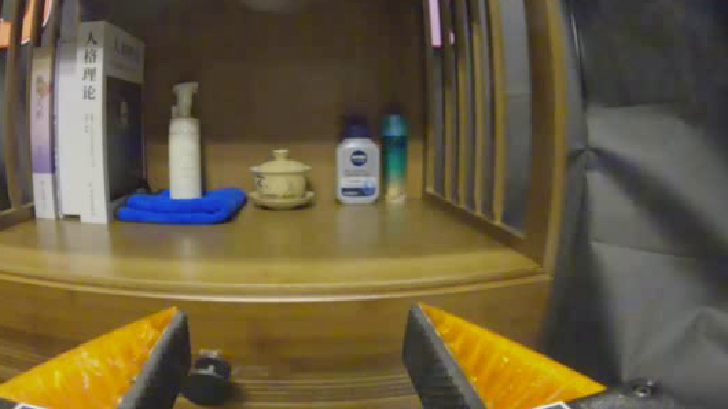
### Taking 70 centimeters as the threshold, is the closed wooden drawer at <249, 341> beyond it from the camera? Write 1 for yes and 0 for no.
0

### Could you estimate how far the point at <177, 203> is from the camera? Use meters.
about 0.490 meters

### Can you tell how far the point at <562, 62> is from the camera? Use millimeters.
about 299 millimeters

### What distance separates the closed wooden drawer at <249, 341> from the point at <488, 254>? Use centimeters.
about 22.0 centimeters

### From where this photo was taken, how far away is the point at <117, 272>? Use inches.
about 12.5 inches

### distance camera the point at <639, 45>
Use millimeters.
about 745 millimeters

